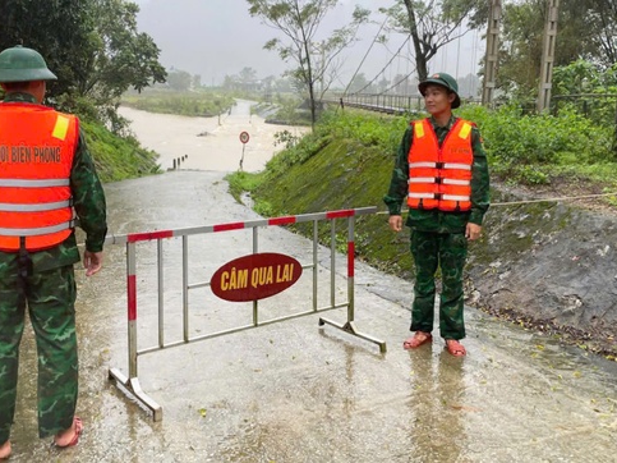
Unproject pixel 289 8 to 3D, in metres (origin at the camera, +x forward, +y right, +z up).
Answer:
(28.43, -0.86, 9.92)

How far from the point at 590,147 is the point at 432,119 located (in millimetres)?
5753

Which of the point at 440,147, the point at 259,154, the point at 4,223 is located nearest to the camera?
the point at 4,223

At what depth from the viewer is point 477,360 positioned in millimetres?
4466

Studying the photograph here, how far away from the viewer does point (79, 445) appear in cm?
310

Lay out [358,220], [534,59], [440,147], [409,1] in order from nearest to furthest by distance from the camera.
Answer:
[440,147]
[358,220]
[409,1]
[534,59]

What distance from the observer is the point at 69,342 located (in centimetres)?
302

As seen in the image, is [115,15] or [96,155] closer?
[96,155]

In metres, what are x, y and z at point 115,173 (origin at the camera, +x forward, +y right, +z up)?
(24.28, -7.42, 2.23)

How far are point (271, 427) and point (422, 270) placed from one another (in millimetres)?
1743

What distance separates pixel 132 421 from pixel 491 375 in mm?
2277

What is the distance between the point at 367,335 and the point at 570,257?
6.86 ft

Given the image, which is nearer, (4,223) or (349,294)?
(4,223)

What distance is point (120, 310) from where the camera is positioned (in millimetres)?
5399

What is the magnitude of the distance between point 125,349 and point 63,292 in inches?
62.4

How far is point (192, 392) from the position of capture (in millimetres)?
3840

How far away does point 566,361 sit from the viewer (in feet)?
14.7

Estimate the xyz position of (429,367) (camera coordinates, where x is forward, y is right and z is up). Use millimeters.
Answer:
(4287, 806, -905)

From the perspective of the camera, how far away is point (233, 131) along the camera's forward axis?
79.1 m

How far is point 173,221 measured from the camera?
34.5 ft

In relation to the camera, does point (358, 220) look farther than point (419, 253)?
Yes

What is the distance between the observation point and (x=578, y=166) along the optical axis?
8.34 meters

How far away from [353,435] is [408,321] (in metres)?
2.16
